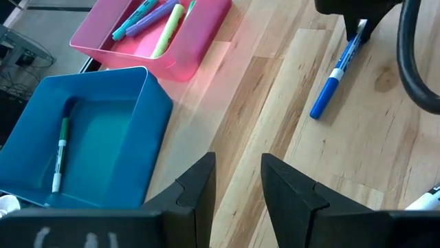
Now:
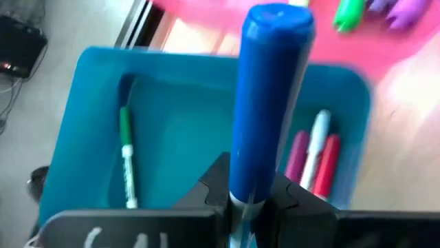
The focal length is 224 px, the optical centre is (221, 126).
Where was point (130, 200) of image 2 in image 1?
[55, 174]
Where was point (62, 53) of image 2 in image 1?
hidden
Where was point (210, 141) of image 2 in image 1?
[111, 129]
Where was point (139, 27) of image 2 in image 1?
[84, 72]
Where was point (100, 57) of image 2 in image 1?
[53, 84]
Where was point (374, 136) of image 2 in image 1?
[184, 111]
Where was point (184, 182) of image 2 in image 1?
[93, 156]
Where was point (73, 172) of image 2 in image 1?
[20, 153]
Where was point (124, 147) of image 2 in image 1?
[60, 140]
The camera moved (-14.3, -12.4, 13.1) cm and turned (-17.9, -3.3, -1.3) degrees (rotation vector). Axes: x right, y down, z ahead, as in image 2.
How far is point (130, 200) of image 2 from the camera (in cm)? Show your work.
Same point in image 1: (55, 174)
Lens distortion: small
Without the rotation = (55, 174) rotated by (17.9, 3.3, 1.3) degrees = (76, 99)
Parallax in y = 99 − 200 = -101 px
Pixels from centre = 99 − 126 = -27 px
Depth = (focal length × move down − pixels from centre × move ahead) ÷ parallax = (224 × (-12.4) − (-27) × 13.1) ÷ (-101) = (-2777.6 − (-353.7)) ÷ (-101) = -2423.9 ÷ (-101) = 24.0 cm
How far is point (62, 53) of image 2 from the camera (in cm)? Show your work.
Same point in image 1: hidden, so can't triangulate
Depth ≈ 189.0 cm
